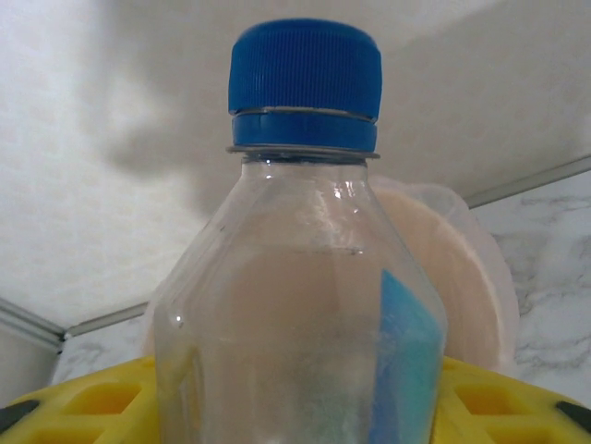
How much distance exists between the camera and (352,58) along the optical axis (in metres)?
0.069

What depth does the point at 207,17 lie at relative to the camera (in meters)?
0.379

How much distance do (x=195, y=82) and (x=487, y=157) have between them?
0.448m

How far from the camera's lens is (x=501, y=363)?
18.7 cm

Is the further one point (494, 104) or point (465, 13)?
point (494, 104)

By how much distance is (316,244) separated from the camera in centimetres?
6.7

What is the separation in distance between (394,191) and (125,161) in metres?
0.390

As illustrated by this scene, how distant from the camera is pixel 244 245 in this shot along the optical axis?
6.7 centimetres

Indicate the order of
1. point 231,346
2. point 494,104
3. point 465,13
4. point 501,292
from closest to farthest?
1. point 231,346
2. point 501,292
3. point 465,13
4. point 494,104

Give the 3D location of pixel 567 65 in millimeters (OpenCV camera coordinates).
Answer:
(351, -206, 464)

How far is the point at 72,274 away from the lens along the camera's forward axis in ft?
2.253

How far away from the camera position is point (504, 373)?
186 millimetres

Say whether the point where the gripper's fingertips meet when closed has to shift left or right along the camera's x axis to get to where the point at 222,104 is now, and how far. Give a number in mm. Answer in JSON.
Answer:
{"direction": "left", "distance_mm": 92}

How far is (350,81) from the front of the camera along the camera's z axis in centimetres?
6.9

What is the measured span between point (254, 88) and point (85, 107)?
18.19 inches

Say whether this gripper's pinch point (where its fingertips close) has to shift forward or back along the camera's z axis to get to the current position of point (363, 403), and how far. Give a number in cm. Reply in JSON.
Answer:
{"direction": "back", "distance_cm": 3.4}

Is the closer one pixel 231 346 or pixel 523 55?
pixel 231 346

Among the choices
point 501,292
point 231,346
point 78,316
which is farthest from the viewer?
point 78,316

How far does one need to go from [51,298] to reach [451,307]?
776 millimetres

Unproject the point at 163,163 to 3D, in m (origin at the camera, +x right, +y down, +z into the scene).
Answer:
(-0.186, -0.087, 0.513)

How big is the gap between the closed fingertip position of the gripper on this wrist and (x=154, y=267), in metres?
0.661

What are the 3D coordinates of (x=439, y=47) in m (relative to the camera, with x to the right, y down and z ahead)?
(0.172, -0.211, 0.430)

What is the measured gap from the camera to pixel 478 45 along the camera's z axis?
1.423ft

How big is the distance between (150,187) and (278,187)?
1.705ft

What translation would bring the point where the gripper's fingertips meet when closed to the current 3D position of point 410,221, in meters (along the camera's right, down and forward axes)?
(0.091, -0.039, 0.197)

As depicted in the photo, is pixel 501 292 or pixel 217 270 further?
pixel 501 292

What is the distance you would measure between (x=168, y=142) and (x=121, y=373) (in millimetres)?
459
